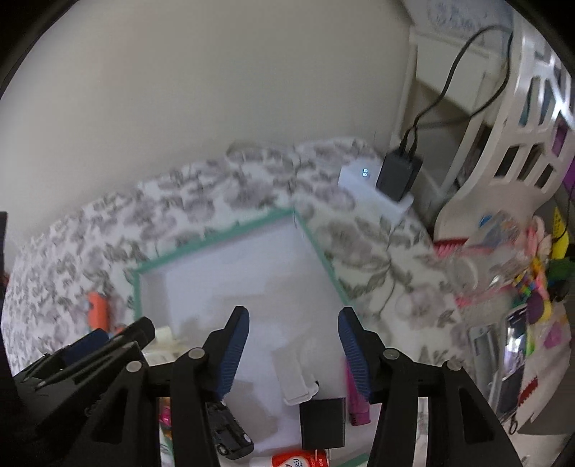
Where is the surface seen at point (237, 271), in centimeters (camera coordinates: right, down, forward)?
(-6.6, 2.2, 26.5)

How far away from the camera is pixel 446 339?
0.207 meters

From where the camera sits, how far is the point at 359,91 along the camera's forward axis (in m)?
0.347

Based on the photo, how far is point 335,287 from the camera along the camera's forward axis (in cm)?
23.1

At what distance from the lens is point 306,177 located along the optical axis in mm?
349

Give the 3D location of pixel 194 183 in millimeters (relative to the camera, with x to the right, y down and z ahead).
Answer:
(-176, -127, 359)

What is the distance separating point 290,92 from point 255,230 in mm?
286

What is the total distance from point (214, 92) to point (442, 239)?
1.527 ft

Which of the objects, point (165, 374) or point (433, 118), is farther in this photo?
point (433, 118)

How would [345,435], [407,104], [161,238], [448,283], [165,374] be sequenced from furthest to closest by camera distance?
[407,104]
[161,238]
[448,283]
[345,435]
[165,374]

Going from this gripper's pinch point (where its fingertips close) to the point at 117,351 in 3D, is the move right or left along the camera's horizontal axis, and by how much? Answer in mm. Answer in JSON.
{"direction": "left", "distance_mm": 85}

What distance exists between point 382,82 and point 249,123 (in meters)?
0.294

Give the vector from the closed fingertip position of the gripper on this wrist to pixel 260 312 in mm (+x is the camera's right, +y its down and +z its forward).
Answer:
(-35, 29, 109)

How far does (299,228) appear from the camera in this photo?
0.286 metres

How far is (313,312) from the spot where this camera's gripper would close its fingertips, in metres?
0.112

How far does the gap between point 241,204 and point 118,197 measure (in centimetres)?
31.3

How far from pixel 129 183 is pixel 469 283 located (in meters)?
0.675

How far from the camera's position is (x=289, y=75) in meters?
0.308

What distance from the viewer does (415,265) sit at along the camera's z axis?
26.2 cm

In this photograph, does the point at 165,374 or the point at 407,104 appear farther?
the point at 407,104

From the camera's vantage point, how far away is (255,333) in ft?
0.740

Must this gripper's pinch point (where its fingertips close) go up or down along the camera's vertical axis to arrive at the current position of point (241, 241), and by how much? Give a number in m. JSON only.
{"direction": "up", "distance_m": 0.052}

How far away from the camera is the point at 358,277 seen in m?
0.258

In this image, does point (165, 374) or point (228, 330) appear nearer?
point (165, 374)

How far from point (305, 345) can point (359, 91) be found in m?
0.464

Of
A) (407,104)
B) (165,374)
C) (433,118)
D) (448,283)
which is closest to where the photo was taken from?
(165,374)

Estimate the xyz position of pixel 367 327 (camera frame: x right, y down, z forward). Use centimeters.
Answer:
(8.5, 8.3, 22.6)
